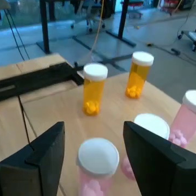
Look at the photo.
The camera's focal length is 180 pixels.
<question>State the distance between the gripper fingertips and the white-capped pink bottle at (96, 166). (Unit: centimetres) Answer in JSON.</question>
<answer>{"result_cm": 2.4}</answer>
